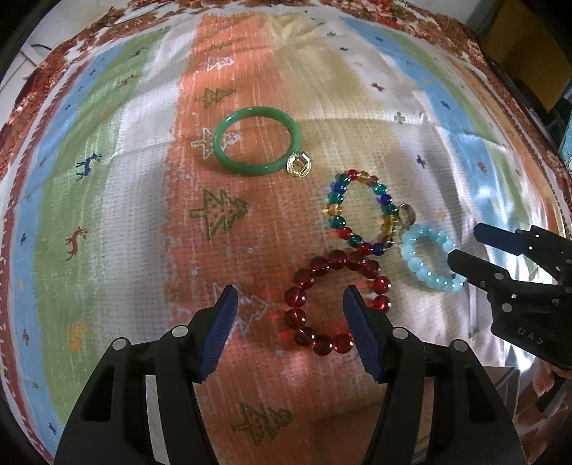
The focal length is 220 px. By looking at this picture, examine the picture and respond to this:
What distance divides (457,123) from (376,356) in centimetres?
34.4

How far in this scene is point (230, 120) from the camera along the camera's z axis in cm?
17.5

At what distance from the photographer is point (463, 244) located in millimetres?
166

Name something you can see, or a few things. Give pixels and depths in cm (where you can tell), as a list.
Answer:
- green bangle (256, 143)
- multicoloured bead bracelet (361, 211)
- red bead bracelet (334, 300)
- patchwork cloth (107, 179): 14.3 cm
- small gold ring (299, 165)

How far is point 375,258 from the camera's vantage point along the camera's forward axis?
0.153 metres

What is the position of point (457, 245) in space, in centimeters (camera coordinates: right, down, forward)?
(15.9, 0.9, 16.5)

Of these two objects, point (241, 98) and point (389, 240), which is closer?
point (389, 240)

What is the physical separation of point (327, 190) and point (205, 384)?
0.163m

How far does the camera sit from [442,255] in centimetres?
16.0

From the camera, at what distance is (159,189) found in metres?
0.147

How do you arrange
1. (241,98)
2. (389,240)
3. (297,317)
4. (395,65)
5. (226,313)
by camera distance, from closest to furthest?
(226,313) < (297,317) < (389,240) < (241,98) < (395,65)

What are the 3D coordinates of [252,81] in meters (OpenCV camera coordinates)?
(-0.041, -0.170, 0.195)

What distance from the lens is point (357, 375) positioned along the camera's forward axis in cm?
12.6

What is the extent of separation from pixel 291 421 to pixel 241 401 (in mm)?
38

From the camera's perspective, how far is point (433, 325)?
0.462ft

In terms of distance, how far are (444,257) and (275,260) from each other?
0.487 ft

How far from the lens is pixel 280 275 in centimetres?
14.2

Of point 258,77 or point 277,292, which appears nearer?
point 277,292
